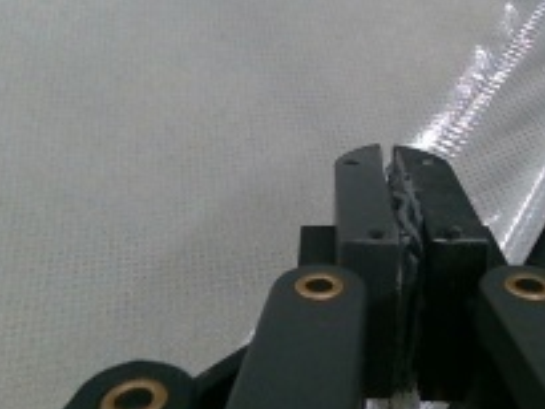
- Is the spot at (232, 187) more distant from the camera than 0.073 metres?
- yep
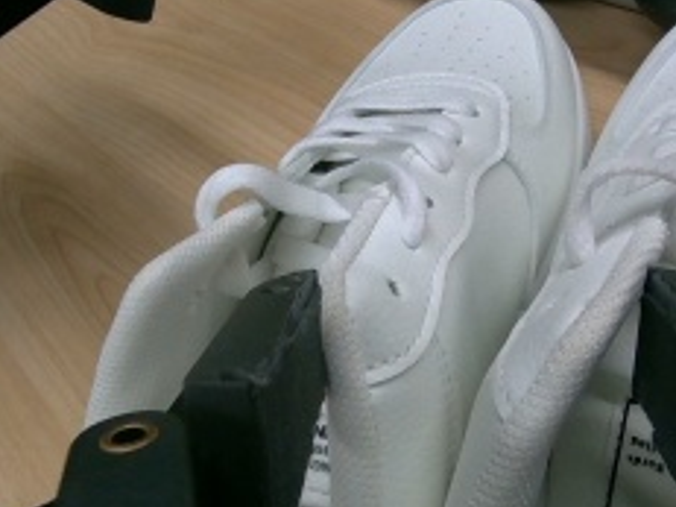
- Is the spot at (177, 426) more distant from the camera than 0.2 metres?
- nope
